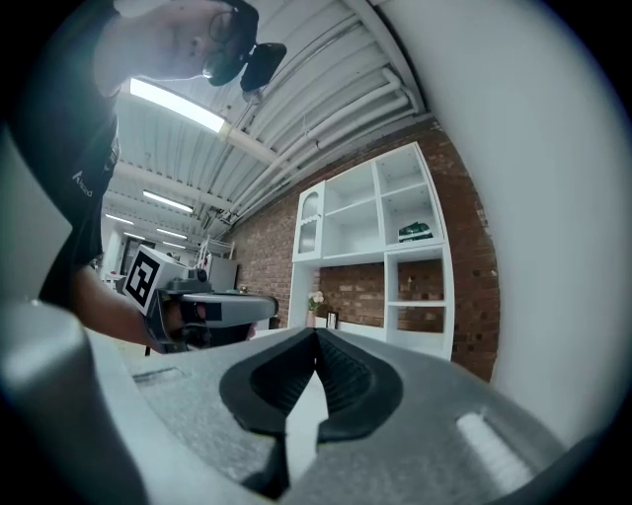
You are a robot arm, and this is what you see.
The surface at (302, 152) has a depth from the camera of 1.69 m.
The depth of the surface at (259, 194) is 2.44 m.
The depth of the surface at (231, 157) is 2.11 m.
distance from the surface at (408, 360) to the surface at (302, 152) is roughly 2.11 m
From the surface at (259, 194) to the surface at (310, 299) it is 2.09 m.
